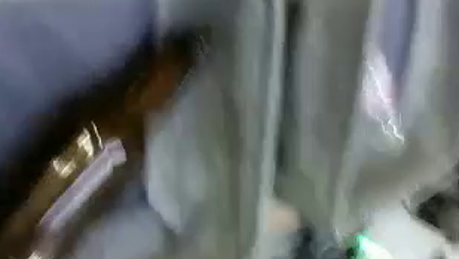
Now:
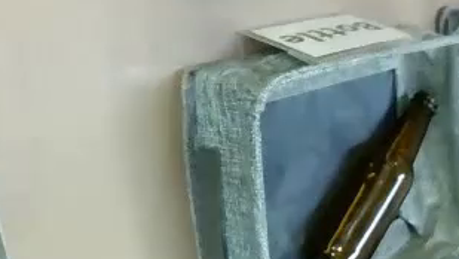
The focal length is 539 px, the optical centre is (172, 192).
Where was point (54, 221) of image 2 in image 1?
out of view
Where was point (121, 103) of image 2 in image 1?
out of view
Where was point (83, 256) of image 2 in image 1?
out of view
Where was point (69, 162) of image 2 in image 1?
out of view
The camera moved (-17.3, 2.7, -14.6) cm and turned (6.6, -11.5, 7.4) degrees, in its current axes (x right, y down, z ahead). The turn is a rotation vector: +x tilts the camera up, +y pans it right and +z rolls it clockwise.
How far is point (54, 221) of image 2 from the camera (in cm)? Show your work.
In image 1: out of view, so can't triangulate
Estimated depth ≈ 35.1 cm
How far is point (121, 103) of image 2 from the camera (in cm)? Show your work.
In image 1: out of view, so can't triangulate
Estimated depth ≈ 36.1 cm
